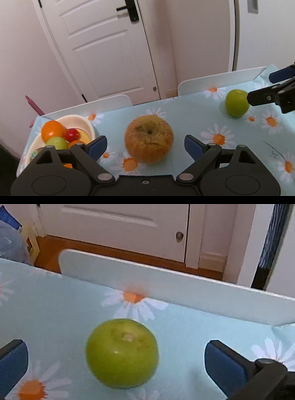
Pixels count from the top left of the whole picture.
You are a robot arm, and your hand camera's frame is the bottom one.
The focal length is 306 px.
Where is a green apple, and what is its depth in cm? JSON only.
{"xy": [121, 352], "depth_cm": 19.8}
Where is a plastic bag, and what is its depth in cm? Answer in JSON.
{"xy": [4, 234], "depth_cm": 101.9}
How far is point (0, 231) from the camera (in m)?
1.014
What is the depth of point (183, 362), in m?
0.234
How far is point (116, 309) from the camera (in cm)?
27.8
